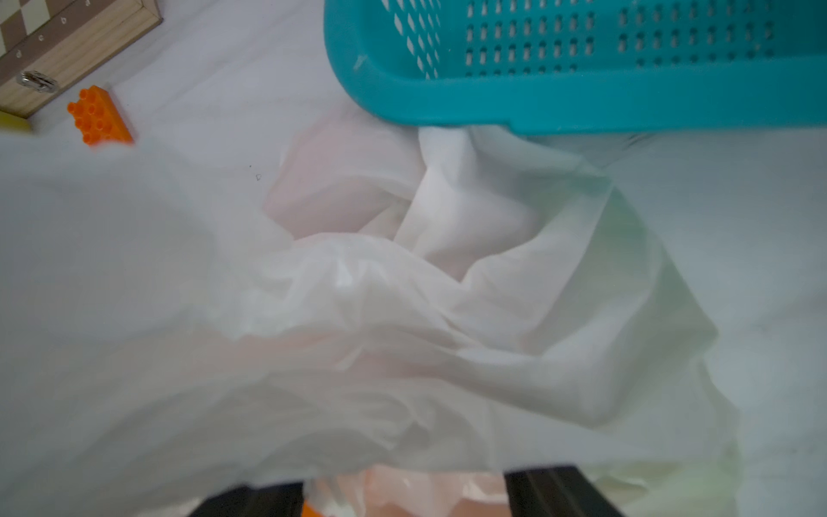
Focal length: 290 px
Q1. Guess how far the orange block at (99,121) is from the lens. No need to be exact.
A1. Approximately 24 centimeters

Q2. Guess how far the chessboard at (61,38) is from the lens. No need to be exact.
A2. Approximately 23 centimeters

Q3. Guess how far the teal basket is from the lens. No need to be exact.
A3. Approximately 8 centimeters

